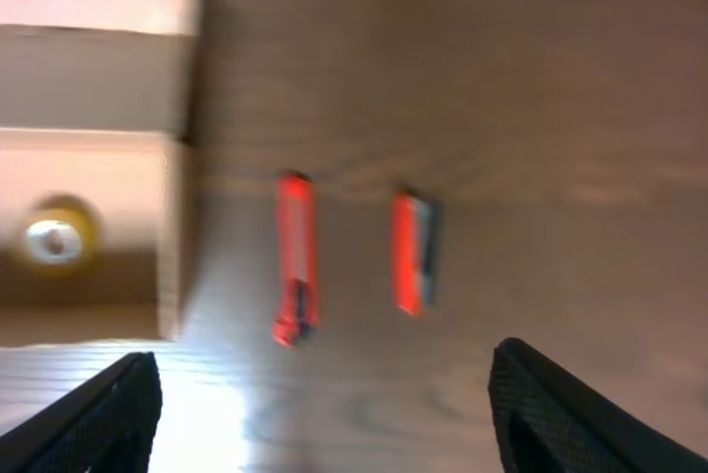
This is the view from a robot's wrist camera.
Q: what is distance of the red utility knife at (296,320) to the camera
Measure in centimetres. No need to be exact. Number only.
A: 41
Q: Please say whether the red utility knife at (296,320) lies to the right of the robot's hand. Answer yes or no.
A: no
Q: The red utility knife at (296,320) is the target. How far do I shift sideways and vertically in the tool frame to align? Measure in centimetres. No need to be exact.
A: left by 2 / down by 18
